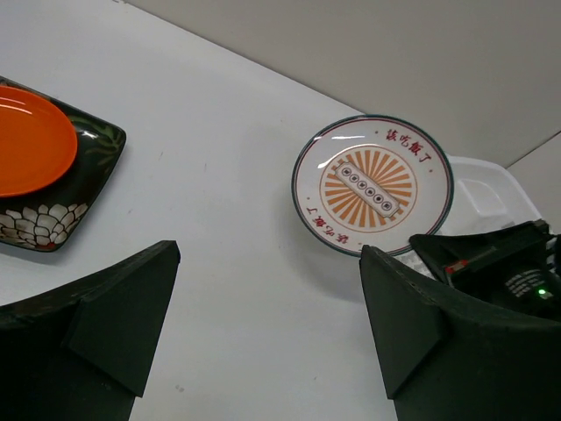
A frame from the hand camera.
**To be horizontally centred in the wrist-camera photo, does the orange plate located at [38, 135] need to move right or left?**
Right

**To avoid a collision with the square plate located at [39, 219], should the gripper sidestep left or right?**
Right

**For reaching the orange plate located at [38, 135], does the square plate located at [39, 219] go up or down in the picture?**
Up

